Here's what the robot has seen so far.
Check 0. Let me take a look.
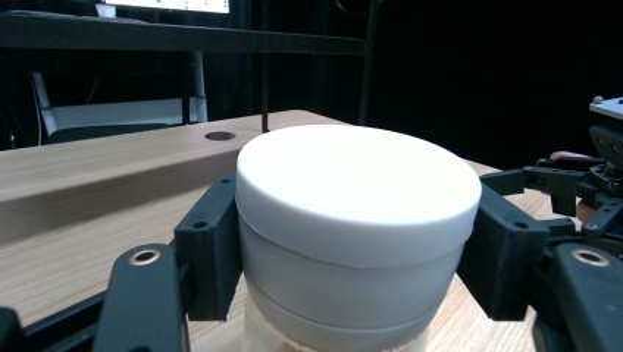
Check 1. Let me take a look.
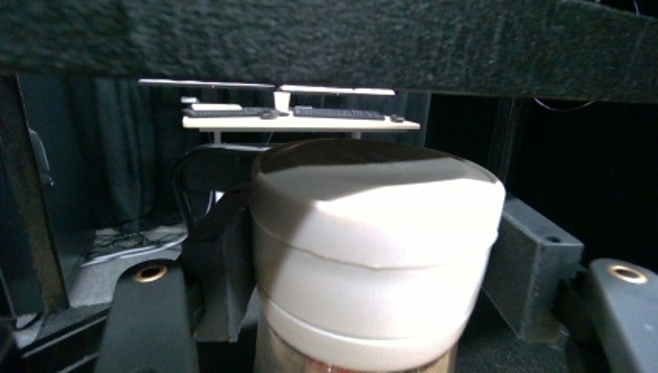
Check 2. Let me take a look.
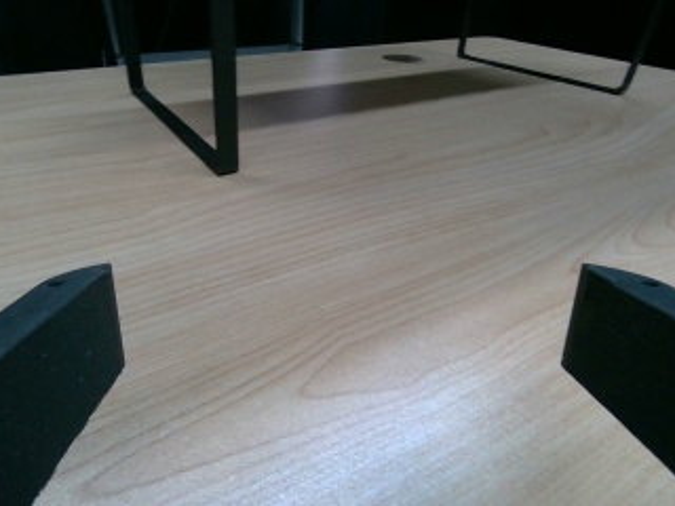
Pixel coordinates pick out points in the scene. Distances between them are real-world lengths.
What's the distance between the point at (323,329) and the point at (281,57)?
Roughly 58.8cm
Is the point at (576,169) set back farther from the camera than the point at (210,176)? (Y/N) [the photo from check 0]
N
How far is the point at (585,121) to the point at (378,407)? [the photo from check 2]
Roughly 45.1cm
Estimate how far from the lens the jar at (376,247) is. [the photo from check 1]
Roughly 6.0cm
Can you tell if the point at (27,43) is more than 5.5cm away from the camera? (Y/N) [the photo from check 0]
Y
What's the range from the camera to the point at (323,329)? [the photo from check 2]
Roughly 20.1cm
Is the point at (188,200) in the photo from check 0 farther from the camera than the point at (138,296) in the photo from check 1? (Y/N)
Y
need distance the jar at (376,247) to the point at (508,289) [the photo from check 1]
Roughly 4.4cm
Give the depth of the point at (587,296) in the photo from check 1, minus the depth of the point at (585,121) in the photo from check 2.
-43.3cm
